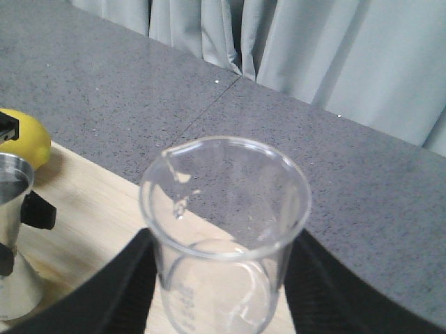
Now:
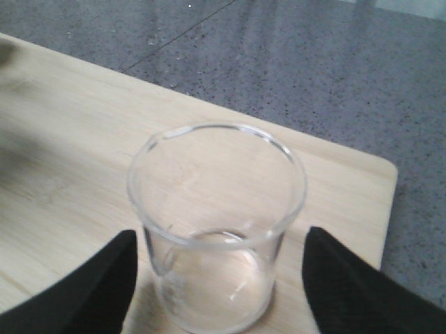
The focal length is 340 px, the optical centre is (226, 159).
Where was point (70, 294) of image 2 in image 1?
on the gripper
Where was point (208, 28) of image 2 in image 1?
[200, 128]
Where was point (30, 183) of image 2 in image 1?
hidden
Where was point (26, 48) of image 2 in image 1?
[72, 158]
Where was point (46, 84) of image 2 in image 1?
[92, 197]
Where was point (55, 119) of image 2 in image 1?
[102, 231]
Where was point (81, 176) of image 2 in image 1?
hidden
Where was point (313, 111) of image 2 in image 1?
hidden
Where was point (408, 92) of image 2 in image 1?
[332, 206]
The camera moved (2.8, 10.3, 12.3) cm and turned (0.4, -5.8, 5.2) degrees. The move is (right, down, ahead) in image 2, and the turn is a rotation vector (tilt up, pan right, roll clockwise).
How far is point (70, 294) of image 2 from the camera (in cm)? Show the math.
Same point in image 1: it moves with the camera, so can't triangulate
Depth by eye ≈ 7.5 cm
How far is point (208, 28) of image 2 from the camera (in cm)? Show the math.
Same point in image 1: (200, 128)
Lens distortion: small
With the camera's turn undone = (200, 128) rotated by (-0.4, 5.8, -5.2) degrees = (232, 131)
Disparity in y = 131 - 28 = 103 px
Pixels from centre = 131 - 159 = -28 px
Depth = (focal length * move down - pixels from centre * move ahead) / disparity = (340 * 10.3 - (-28) * 12.3) / 103 = (3502 - (-344.4)) / 103 = 3846.4 / 103 = 37.3 cm
